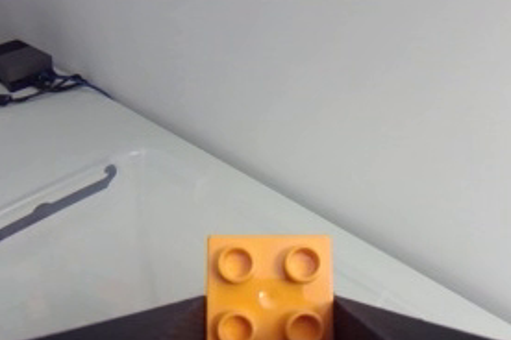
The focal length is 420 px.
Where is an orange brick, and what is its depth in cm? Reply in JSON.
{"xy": [269, 272], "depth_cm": 9.7}
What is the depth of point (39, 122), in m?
0.68
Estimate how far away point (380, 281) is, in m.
0.47
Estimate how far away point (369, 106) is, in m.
0.46
